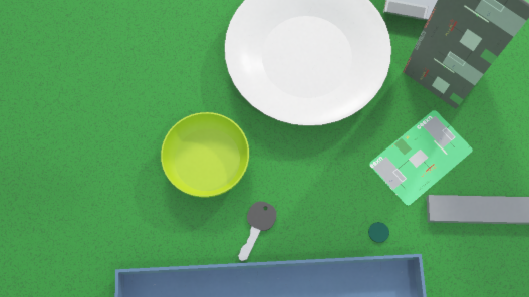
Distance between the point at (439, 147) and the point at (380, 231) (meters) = 0.100
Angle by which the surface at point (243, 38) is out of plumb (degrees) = 61
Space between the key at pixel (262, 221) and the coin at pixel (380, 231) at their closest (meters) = 0.085
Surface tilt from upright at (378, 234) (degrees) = 90
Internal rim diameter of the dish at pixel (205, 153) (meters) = 0.077
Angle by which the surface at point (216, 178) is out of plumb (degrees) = 90
